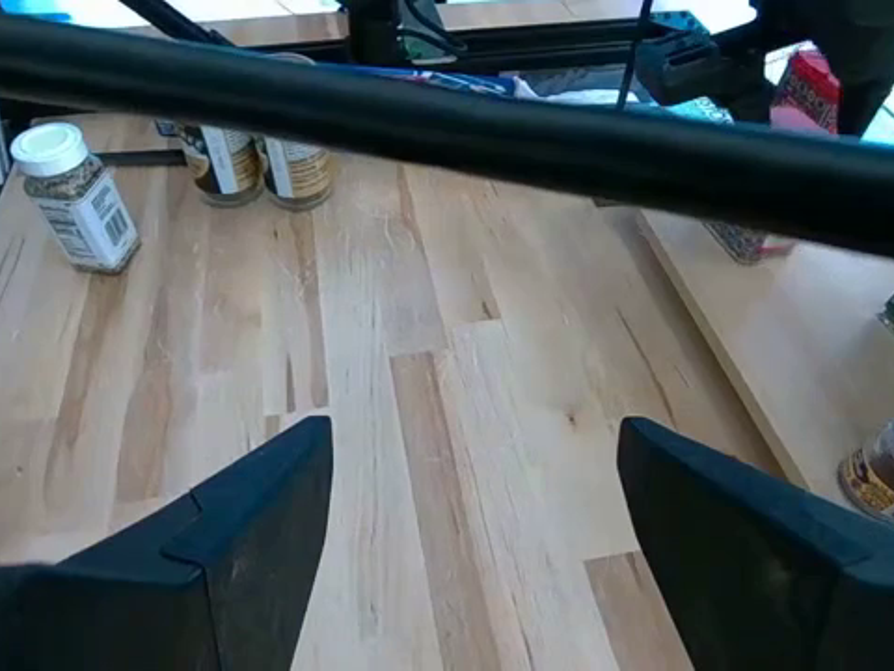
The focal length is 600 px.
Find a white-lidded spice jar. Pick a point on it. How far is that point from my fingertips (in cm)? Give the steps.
Where the fingertips would meet: at (482, 442), depth ≈ 10.9 cm
White-lidded spice jar: at (69, 187), depth ≈ 41.1 cm
Ahead = object depth − fingertip depth = 41.1 − 10.9 = 30.2 cm
Right of the fingertips ≈ -25.4 cm
Down from the fingertips ≈ -12.3 cm
Distance = √(ahead² + right² + down²) = √(30.2² + (-25.4)² + (-12.3)²) = 41.3 cm
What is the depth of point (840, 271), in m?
0.42
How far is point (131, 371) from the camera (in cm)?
41.6
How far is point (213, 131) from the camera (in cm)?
46.4
